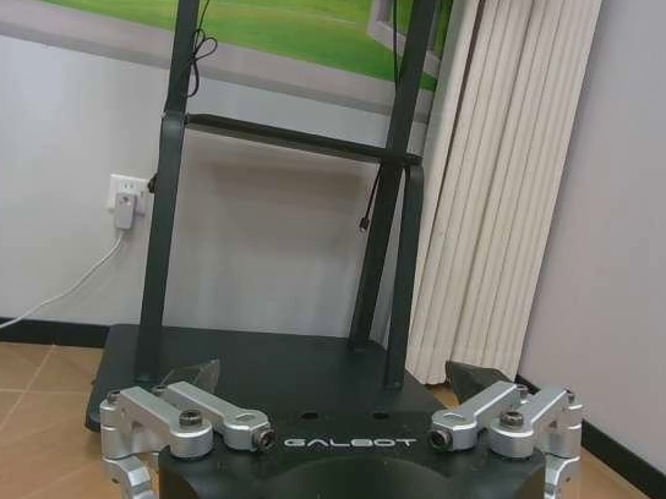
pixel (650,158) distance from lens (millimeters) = 1089
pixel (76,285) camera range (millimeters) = 1118
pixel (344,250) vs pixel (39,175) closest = pixel (39,175)
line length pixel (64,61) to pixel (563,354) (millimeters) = 1377
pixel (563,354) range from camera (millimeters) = 1244
